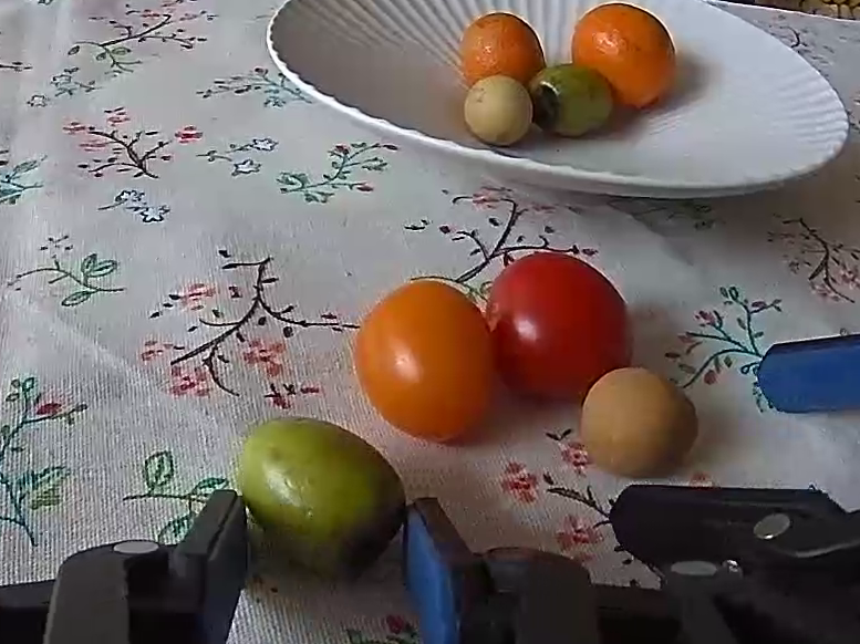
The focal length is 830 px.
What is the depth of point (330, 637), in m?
0.15
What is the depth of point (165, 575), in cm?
10.6
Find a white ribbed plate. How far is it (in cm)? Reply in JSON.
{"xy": [736, 143], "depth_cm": 26.3}
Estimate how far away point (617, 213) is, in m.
0.26
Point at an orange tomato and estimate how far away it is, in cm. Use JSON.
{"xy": [423, 359], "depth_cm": 18.1}
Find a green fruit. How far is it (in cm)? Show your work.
Pixel: (318, 491)
Opposite edges: (276, 551), (355, 434)
Apparent size = √((355 − 276)² + (551 − 434)²) = 141 px
True size ≈ 2.7 cm
Depth = focal length × true size ÷ apparent size = 830 × 2.7 ÷ 141 = 15.9 cm
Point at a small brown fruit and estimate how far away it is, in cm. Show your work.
Pixel: (636, 419)
Opposite edges: (617, 475), (658, 374)
Apparent size = √((658 − 617)² + (475 − 374)²) = 109 px
True size ≈ 2.5 cm
Depth = focal length × true size ÷ apparent size = 830 × 2.5 ÷ 109 = 19.0 cm
